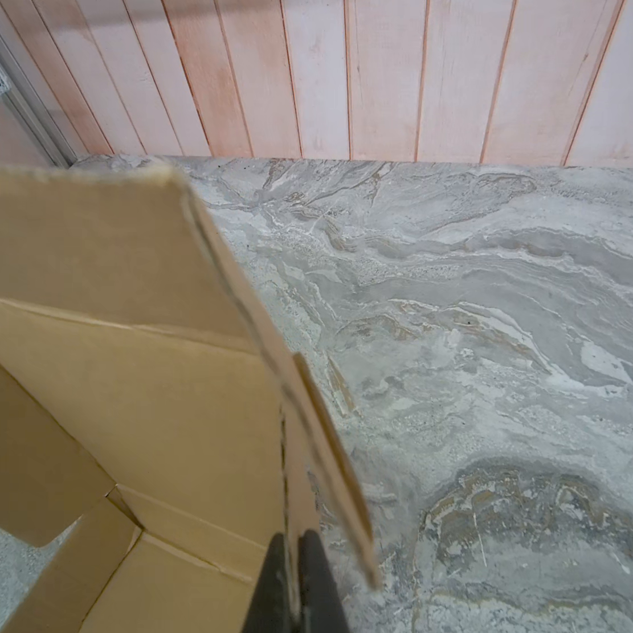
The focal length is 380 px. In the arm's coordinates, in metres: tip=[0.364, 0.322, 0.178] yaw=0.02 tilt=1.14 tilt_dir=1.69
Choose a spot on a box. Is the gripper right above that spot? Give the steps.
Box: at (89, 345)
Where the gripper would land: (360, 616)
Error right in the picture ≈ -0.063 m
Error up in the picture ≈ 0.053 m
Picture right, in the arm's axes = (cos(yaw), sin(yaw)) = (cos(0.02), sin(0.02)) = (1.000, 0.020)
Picture up, in the arm's axes = (-sin(yaw), cos(yaw)) = (-0.020, 1.000)
Move = error right * picture right + error up * picture up = -0.063 * (1.000, 0.020) + 0.053 * (-0.020, 1.000) = (-0.064, 0.052) m
Target = tip + move = (0.364, 0.322) + (-0.064, 0.052) = (0.300, 0.374) m
Length of the move = sqrt((-0.064)^2 + 0.052^2) = 0.082 m
Lined up (within 0.02 m)? 0.082 >= 0.02, so no
